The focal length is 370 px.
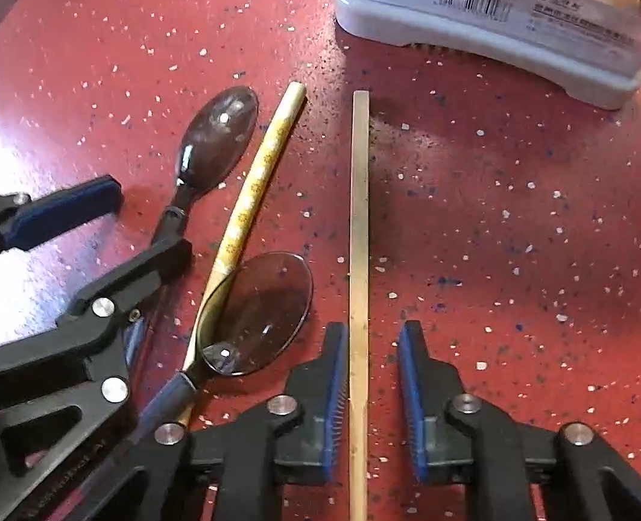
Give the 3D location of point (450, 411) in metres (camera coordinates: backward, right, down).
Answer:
(-0.075, 0.028, 0.035)

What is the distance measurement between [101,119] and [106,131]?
12mm

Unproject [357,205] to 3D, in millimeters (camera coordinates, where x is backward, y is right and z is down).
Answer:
(-137, 14, -20)

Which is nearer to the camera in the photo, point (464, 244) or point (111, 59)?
point (464, 244)

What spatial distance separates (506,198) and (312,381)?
100mm

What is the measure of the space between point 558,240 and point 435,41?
9.8cm

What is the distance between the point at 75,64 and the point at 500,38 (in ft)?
0.816

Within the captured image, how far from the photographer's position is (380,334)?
0.425 feet

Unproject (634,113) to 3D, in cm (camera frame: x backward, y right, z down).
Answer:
(-12.4, 15.4, -7.3)

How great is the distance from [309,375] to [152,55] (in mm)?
184

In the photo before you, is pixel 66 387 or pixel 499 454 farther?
pixel 66 387

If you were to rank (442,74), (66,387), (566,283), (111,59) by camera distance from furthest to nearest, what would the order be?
(111,59), (442,74), (566,283), (66,387)

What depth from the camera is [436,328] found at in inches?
5.00

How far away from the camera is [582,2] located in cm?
8.1

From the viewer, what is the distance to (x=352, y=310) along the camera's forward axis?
13.1cm

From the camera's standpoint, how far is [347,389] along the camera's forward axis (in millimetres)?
128

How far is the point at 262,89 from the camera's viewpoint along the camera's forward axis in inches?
6.00

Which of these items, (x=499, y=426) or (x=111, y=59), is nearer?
(x=499, y=426)

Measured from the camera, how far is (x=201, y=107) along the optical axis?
0.510ft

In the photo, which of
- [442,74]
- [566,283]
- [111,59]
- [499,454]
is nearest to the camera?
[499,454]

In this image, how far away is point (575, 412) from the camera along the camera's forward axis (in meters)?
0.113

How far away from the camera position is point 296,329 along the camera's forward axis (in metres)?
0.122

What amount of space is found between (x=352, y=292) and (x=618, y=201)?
12.3cm
